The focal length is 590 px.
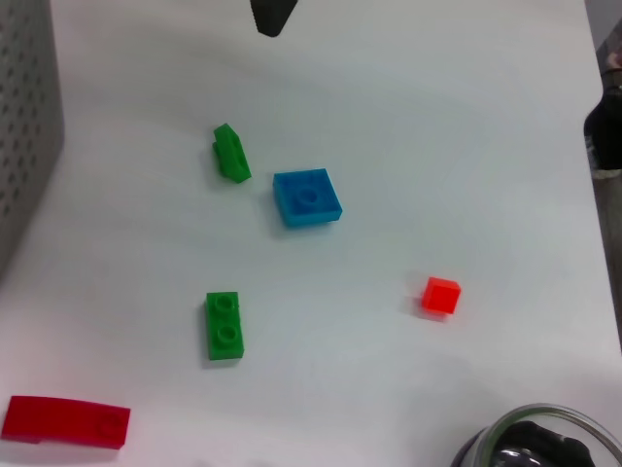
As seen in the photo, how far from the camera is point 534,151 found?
0.411 metres

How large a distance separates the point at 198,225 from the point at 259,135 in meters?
0.078

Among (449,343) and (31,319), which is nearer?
(31,319)

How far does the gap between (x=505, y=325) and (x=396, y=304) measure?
0.062 metres

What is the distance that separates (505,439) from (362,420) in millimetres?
64

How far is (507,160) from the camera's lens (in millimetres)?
400

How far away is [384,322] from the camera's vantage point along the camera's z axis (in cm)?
31.1

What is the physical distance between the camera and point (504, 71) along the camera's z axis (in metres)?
0.456

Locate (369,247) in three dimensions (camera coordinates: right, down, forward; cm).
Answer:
(3.7, 0.6, 33.6)

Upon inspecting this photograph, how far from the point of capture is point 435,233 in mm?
352

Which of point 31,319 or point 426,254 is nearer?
point 31,319

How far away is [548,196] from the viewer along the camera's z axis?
0.389m

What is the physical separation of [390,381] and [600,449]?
108mm

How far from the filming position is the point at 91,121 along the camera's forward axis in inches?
13.58

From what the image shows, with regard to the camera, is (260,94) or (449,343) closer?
(449,343)

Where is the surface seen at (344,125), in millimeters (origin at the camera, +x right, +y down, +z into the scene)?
(26, -73, 387)

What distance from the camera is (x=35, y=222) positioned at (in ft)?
0.986

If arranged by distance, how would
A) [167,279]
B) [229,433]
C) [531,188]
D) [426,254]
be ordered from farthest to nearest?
[531,188], [426,254], [167,279], [229,433]

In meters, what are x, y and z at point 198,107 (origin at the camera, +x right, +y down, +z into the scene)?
(-0.066, -0.081, 0.369)

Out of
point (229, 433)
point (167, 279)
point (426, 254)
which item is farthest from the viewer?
point (426, 254)

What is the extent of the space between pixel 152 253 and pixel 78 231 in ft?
0.127

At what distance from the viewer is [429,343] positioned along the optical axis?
309 mm

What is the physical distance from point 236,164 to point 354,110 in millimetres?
108
